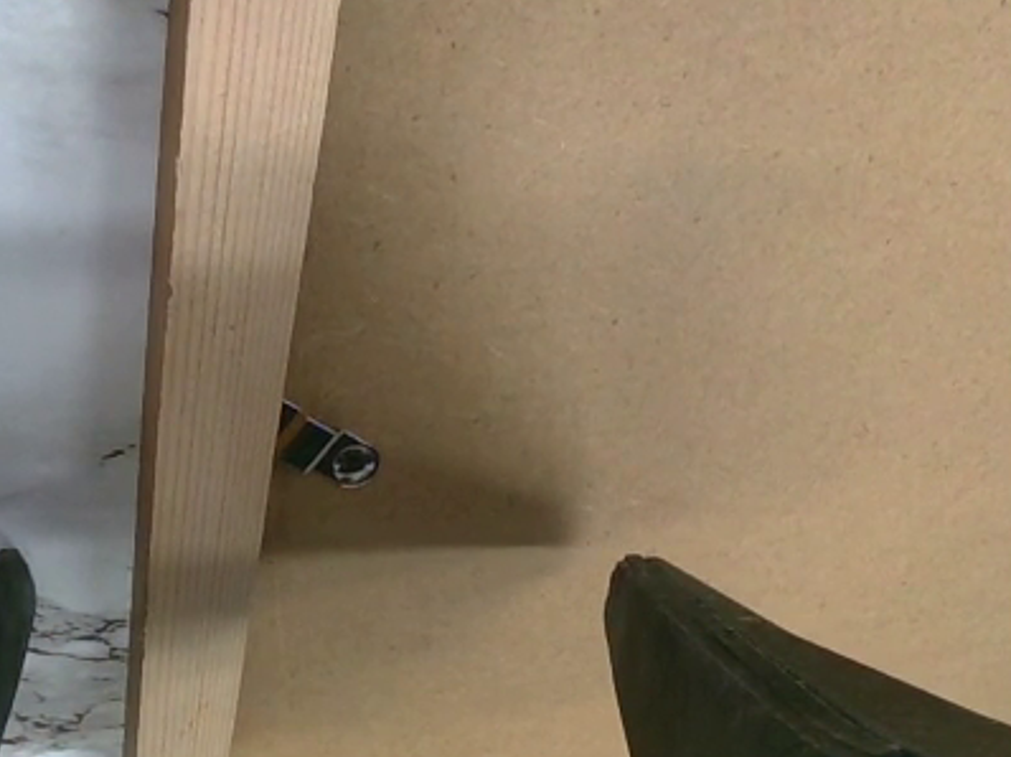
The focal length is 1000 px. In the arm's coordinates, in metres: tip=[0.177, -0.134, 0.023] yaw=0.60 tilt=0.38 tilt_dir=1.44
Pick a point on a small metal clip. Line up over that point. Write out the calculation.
Small metal clip: pixel (339, 453)
Where the gripper would land: (310, 548)
Gap right in the image: about 0.005 m
Gap up in the image: about 0.017 m
Image right, in the arm's axes = (cos(yaw), sin(yaw)) = (cos(0.60), sin(0.60)) = (0.825, 0.565)
Image up, in the arm's axes = (-sin(yaw), cos(yaw)) = (-0.565, 0.825)
Move = gap right * image right + gap up * image up = 0.005 * (0.825, 0.565) + 0.017 * (-0.565, 0.825) = (-0.005, 0.017) m
Target = tip + move = (0.177, -0.134) + (-0.005, 0.017) = (0.172, -0.117) m
Distance to move = sqrt((-0.005)^2 + 0.017^2) = 0.018 m
Lined up already (within 0.02 m)? 0.018 < 0.02, so yes
